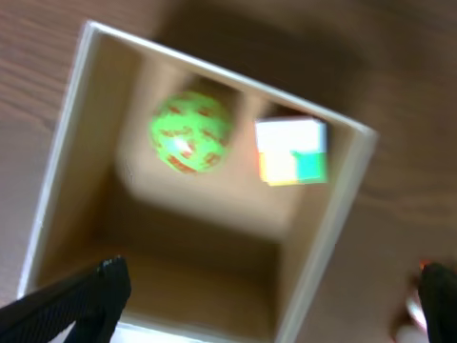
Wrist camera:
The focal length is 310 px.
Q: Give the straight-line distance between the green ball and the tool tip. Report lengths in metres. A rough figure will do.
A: 0.16
